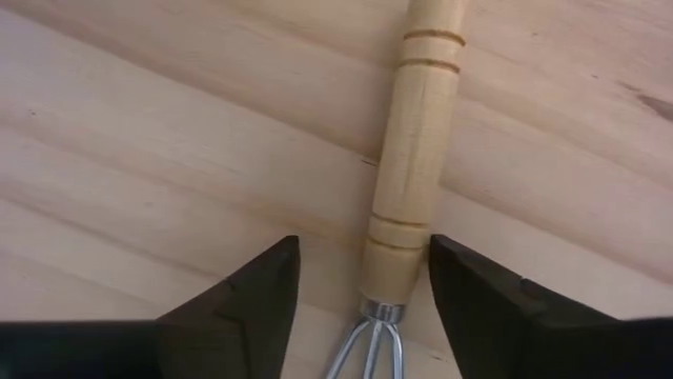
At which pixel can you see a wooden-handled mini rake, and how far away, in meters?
[415, 158], 0.092 meters

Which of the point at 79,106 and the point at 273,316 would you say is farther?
the point at 79,106

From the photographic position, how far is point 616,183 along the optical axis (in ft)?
0.365

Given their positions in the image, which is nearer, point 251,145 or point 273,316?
point 273,316

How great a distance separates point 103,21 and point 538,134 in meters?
0.139

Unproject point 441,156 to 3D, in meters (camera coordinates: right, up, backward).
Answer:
(0.030, 0.010, -0.094)

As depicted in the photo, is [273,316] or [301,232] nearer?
[273,316]

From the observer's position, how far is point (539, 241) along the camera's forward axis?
0.112 m

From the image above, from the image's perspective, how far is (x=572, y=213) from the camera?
0.112 meters

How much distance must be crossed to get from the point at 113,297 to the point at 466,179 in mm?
119

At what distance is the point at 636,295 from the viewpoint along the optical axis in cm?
11.5

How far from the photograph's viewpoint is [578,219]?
0.112m

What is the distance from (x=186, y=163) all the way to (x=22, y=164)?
0.050 m

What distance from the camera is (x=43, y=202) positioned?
0.105 metres

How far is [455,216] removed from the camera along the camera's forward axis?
110 mm

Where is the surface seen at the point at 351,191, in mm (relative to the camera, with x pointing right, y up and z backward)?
(6, 0, -108)

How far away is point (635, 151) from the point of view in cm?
11.1

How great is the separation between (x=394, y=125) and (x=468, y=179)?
0.110 ft
